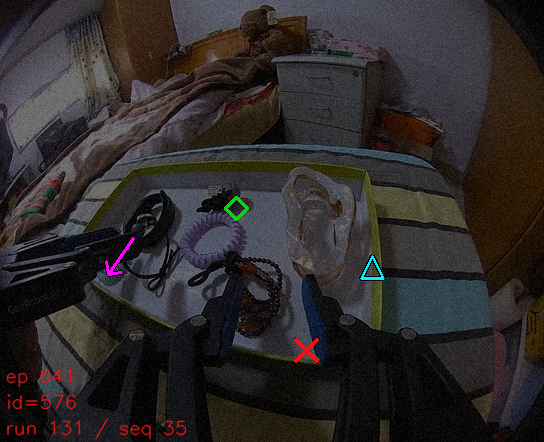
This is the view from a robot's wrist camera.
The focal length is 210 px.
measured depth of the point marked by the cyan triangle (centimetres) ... 12
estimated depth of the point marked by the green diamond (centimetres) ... 20
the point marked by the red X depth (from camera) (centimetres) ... 11
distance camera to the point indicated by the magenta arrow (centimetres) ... 16
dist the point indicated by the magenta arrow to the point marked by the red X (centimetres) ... 19
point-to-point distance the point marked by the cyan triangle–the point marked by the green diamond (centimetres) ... 13
